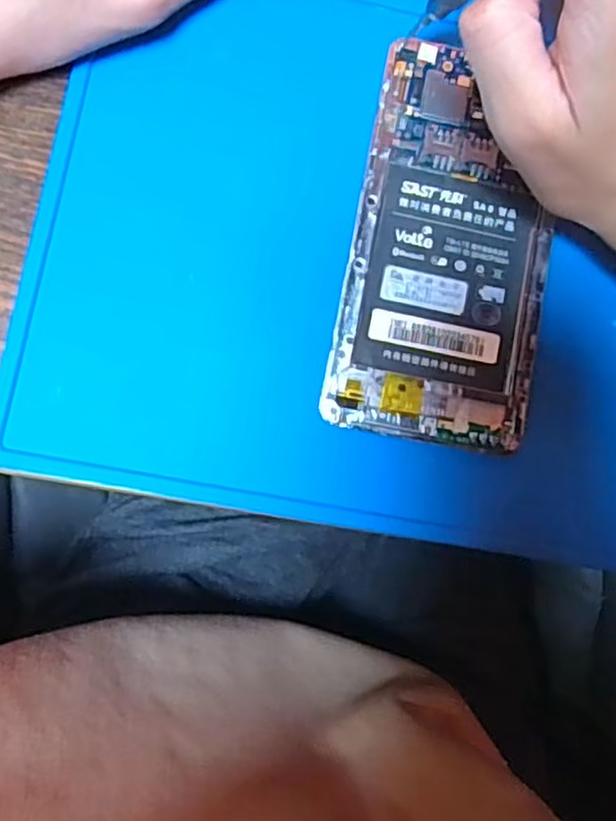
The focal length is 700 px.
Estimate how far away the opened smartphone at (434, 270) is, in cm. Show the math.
Edges: (460, 48), (387, 435)
Actual size parallel to the image plane ~ 13.8 cm
Apparent size = sqrt((460 - 387)**2 + (435 - 48)**2) = 394 px
Distance = focal length * actual size / apparent size = 700 * 13.8 / 394 = 24.5 cm
